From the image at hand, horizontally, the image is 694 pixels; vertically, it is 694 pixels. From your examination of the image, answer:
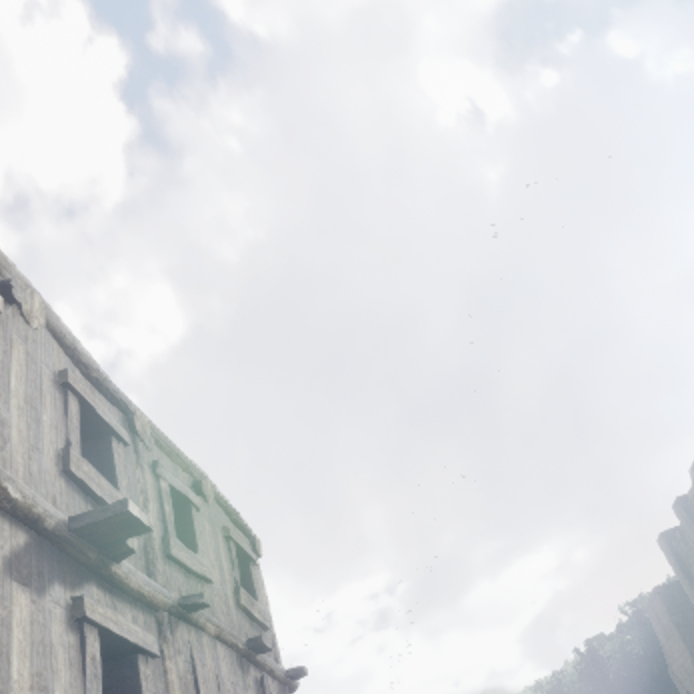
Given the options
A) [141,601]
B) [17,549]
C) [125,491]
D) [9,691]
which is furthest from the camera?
[125,491]

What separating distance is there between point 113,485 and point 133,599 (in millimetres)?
1375

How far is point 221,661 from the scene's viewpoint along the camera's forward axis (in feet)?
27.3

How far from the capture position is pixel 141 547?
7.68 meters

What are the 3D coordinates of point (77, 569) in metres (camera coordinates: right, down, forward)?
(-2.38, 2.08, 6.14)

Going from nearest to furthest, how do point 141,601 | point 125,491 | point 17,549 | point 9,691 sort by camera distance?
point 9,691
point 17,549
point 141,601
point 125,491

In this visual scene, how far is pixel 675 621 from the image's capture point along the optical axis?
118ft

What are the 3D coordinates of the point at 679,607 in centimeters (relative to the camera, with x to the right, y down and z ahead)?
(2128, 1678, 3660)

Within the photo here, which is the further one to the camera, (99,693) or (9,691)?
(99,693)

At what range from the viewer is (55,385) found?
24.3ft

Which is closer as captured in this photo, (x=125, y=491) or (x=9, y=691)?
(x=9, y=691)

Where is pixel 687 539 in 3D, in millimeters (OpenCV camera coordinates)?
(18631, 10605, 31541)

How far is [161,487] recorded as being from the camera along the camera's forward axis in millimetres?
8972

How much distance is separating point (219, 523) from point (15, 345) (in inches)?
199

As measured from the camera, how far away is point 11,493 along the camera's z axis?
541 centimetres

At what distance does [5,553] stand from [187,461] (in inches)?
205

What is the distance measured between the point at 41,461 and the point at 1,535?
118cm

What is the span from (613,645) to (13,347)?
2120 inches

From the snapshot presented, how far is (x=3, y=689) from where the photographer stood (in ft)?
14.8

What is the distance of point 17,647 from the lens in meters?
4.84

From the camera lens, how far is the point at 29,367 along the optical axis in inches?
275

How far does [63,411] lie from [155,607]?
232 centimetres

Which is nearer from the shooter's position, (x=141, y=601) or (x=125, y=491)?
(x=141, y=601)
